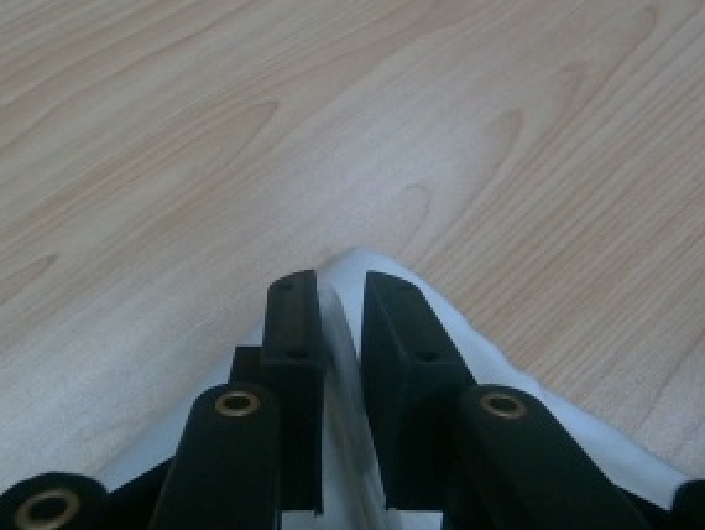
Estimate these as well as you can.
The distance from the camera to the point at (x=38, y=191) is 7 inches.
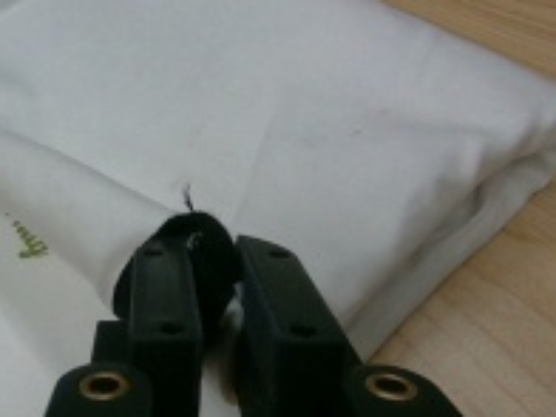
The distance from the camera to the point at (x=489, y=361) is 6 inches.
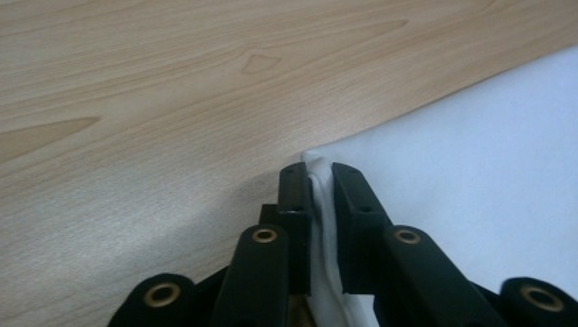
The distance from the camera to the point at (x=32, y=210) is 4 inches.
